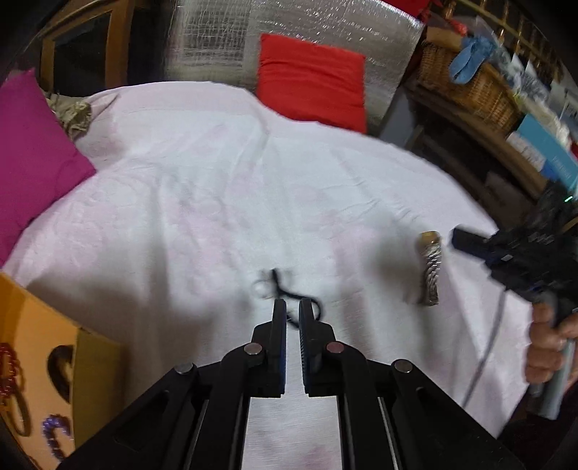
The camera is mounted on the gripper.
[request] I'd like the distance from the camera to the spot at (367, 150). I need it in centimeters.
[reply] The camera is 46.1 centimeters from the spot at (367, 150).
[request] please estimate depth for the red pillow at pixel (311, 80)
I need it in centimeters.
[reply] 56.6 centimeters from the camera.
[request] How far away from the viewer does the watch at pixel (430, 271) sit (centimeters)?
[reply] The watch at pixel (430, 271) sits about 18.9 centimeters away.
[request] Tell me which of the white bedspread at pixel (217, 181) and the spot at (183, 110) sits nearer to the lens.
[reply] The white bedspread at pixel (217, 181) is closer.
[request] distance from the watch at pixel (430, 271) to the spot at (367, 150) (centimeters)?
[reply] ~37.3 centimeters
[request] Does the spot at (279, 124) lie farther from the camera than the spot at (249, 224)? Return a boolean.
[reply] true
